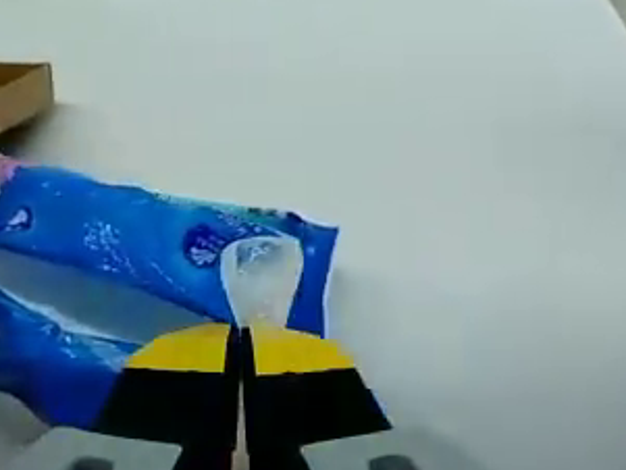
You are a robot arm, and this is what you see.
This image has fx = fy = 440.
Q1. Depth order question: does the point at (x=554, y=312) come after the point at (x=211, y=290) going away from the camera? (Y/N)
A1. Y.

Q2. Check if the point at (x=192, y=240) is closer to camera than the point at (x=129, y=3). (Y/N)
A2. Y.

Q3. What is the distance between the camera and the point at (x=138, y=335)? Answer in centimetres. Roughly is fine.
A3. 12

